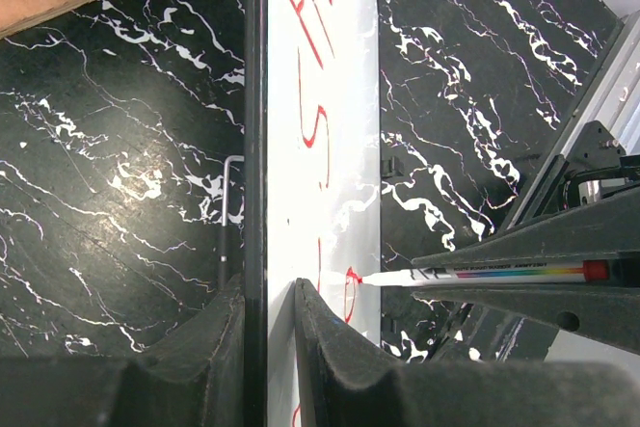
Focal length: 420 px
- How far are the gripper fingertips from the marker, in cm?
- around 12.9 cm
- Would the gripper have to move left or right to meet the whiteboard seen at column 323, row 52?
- right
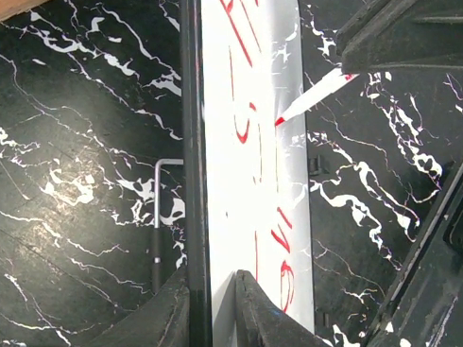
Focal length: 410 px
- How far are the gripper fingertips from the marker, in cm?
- around 12.9 cm
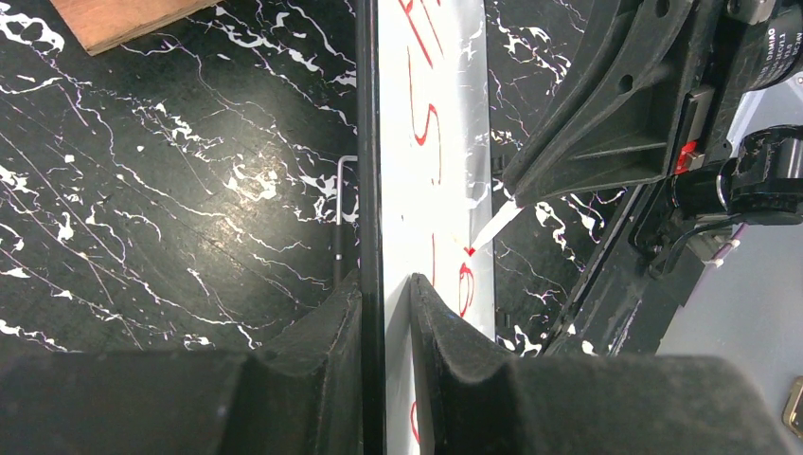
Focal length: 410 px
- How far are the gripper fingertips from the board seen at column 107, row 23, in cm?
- around 31.6 cm
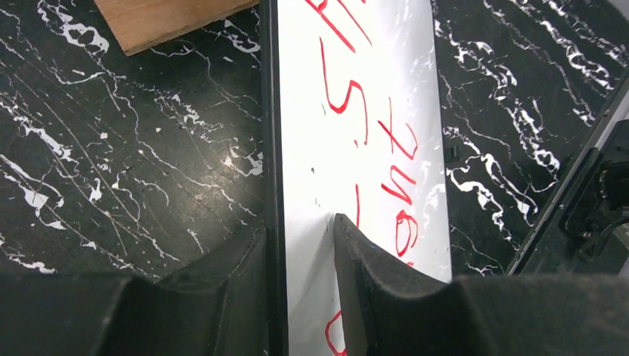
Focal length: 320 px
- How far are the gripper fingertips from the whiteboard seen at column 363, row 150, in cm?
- around 6.4 cm
